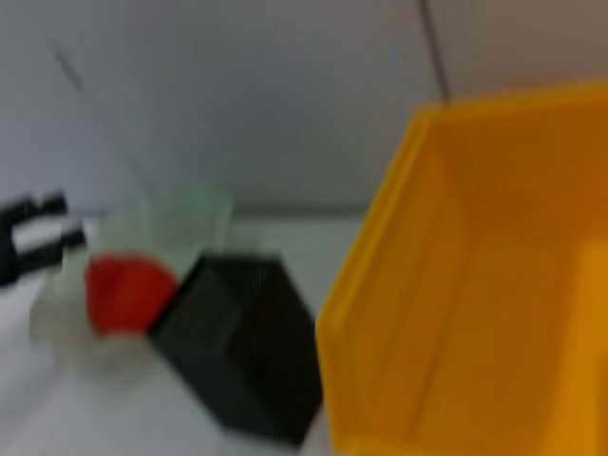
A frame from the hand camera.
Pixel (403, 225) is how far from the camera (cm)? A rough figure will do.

35 centimetres.

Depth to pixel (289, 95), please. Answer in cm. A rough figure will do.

51 centimetres.

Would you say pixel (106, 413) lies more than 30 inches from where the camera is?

No.

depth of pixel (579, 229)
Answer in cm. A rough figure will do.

40 centimetres.

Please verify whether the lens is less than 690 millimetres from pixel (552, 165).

Yes.

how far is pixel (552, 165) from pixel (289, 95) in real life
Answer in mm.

232 millimetres.

